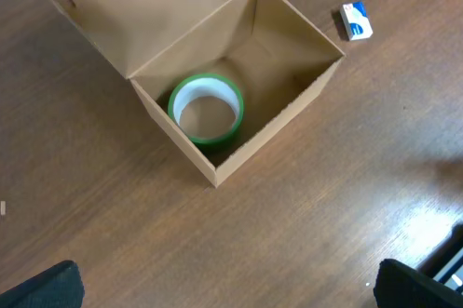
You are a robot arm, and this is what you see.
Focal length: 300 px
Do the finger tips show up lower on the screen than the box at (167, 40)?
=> yes
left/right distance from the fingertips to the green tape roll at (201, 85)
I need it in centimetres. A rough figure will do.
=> left: 4
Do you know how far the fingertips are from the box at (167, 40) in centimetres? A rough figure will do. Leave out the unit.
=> 29
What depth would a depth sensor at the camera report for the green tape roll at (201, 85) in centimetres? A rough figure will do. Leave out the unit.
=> 39
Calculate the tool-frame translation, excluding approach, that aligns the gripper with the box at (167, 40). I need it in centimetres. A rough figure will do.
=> left: 7 / up: 5
